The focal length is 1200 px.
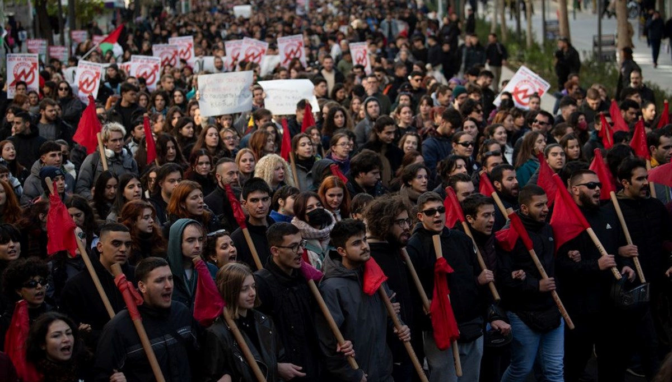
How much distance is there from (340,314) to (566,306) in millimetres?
2491

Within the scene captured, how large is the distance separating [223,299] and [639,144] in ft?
20.6

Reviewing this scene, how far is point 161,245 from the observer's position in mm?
8188

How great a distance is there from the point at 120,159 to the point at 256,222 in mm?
3682

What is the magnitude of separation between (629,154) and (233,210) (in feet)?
12.3

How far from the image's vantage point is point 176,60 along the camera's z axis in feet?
81.3

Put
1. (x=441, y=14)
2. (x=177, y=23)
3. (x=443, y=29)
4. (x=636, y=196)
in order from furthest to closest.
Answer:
(x=441, y=14) → (x=177, y=23) → (x=443, y=29) → (x=636, y=196)

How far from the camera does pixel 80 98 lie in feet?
60.3

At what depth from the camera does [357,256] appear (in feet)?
23.4

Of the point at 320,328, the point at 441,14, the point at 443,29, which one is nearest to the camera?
the point at 320,328

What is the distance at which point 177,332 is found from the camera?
6.36m

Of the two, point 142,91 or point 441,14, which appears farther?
point 441,14

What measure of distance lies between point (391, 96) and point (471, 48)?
27.0 feet

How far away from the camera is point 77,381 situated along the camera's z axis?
6.14 metres

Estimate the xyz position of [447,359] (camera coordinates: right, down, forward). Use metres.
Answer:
(0.72, 1.08, 7.71)

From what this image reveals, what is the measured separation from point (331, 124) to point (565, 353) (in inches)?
224

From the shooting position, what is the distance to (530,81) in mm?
16812

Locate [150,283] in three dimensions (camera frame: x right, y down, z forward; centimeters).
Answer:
(-98, 49, 638)

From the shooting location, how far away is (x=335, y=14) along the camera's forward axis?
5362 cm

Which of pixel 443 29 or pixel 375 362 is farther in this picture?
pixel 443 29

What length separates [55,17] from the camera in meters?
43.4

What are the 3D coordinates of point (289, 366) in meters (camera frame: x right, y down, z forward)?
(-0.26, 0.99, 6.78)

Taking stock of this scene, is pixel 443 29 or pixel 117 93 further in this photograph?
pixel 443 29
